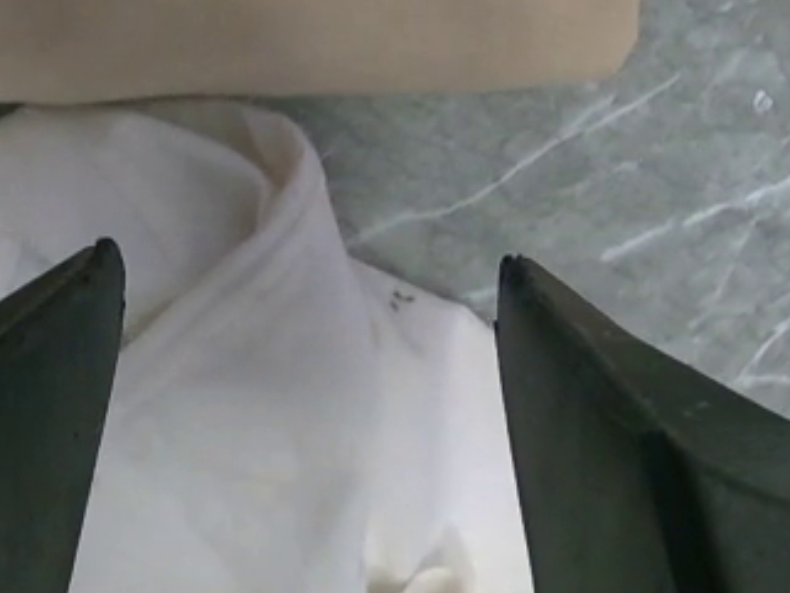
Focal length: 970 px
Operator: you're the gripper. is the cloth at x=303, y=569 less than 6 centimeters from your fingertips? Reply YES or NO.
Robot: NO
